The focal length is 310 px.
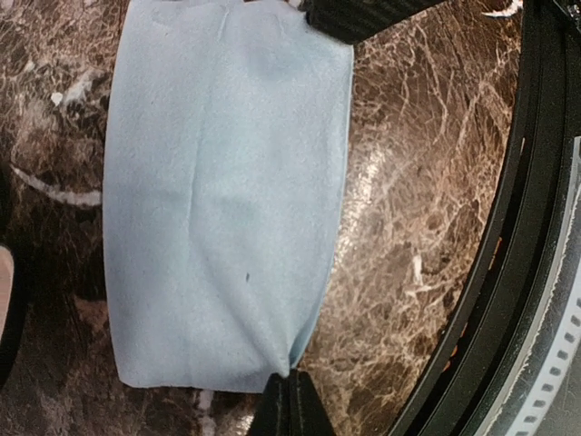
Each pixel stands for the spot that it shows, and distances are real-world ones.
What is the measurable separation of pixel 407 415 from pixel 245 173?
0.118 meters

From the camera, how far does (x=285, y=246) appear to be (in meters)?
0.098

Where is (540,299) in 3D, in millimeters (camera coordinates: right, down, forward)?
(133, 41, 119)

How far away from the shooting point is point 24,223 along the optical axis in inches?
3.40

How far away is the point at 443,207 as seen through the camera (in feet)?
0.361

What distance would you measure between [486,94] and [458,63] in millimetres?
20

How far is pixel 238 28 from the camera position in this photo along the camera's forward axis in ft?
0.307

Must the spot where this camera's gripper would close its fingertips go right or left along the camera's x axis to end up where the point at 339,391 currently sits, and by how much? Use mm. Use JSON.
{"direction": "right", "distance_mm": 19}

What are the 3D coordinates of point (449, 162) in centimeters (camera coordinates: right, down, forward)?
(6.7, -2.3, 11.1)

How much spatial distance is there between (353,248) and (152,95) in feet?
0.278

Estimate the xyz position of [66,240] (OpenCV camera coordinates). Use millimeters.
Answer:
(-74, 7, 89)

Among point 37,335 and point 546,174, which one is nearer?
point 37,335

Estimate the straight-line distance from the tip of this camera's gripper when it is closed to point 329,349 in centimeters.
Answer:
1.9

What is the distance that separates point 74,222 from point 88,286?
22 mm

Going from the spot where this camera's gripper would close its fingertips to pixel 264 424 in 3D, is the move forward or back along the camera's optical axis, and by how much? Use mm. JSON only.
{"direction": "back", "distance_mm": 30}

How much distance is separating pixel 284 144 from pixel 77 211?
0.073m

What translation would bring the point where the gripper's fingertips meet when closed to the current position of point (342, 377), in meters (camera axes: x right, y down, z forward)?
(0.020, 0.004, 0.011)

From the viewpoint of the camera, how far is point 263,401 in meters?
0.073

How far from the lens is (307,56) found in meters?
0.096

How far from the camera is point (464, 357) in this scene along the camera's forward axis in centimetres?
11.2

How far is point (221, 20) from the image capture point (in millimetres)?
93

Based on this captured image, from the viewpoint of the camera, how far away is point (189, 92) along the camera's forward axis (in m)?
0.092

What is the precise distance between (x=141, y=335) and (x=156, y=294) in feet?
0.052
